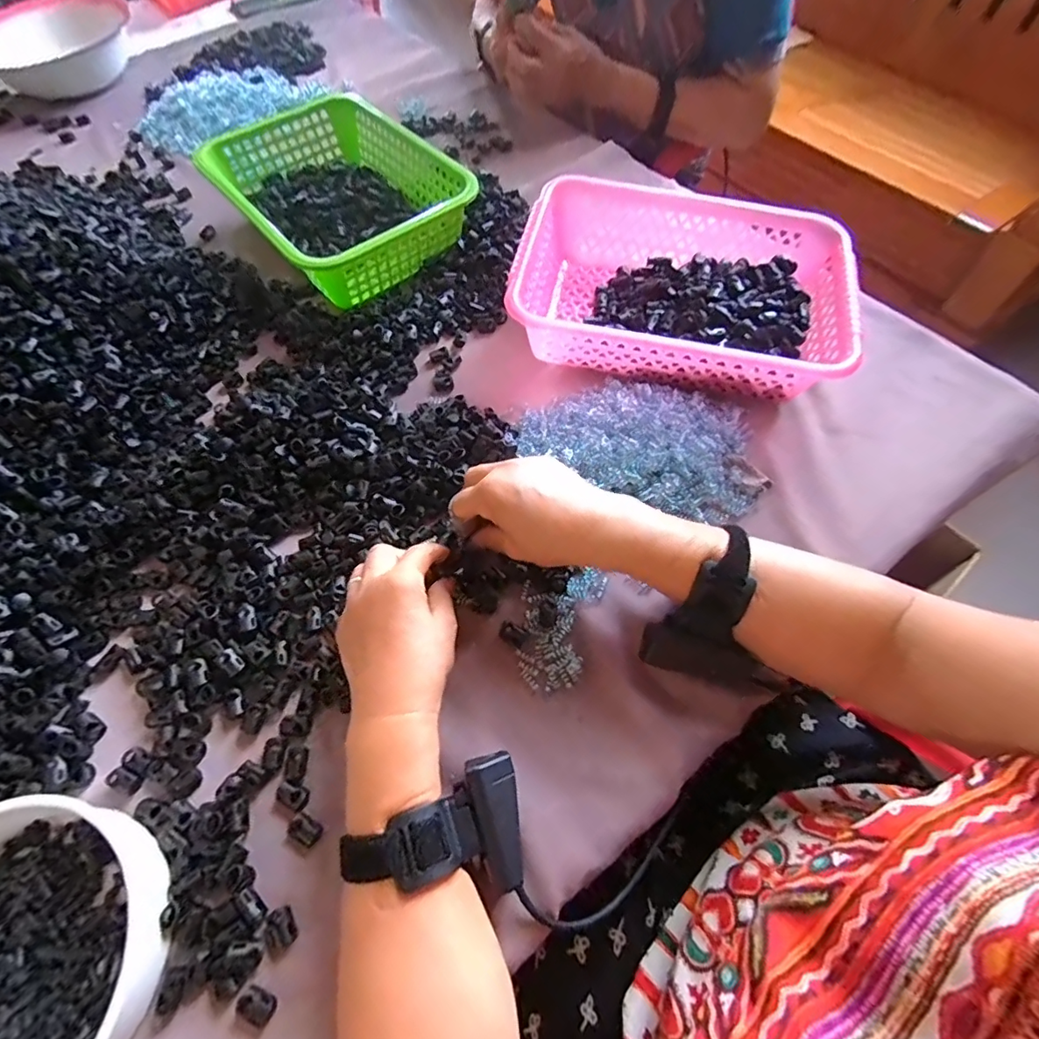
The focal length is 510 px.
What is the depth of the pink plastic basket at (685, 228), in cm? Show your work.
Opposite edges: (508, 272), (862, 326)
Actual size: about 35.9 cm
Apparent size = sqrt((862 - 508)^2 + (326 - 272)^2) = 358 px
Depth = focal length * actual size / apparent size = 510 * 35.9 / 358 = 51.1 cm
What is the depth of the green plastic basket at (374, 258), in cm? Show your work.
Opposite edges: (252, 123), (409, 278)
Actual size: about 26.4 cm
Apparent size = sqrt((409 - 252)^2 + (278 - 123)^2) = 221 px
Depth = focal length * actual size / apparent size = 510 * 26.4 / 221 = 60.9 cm
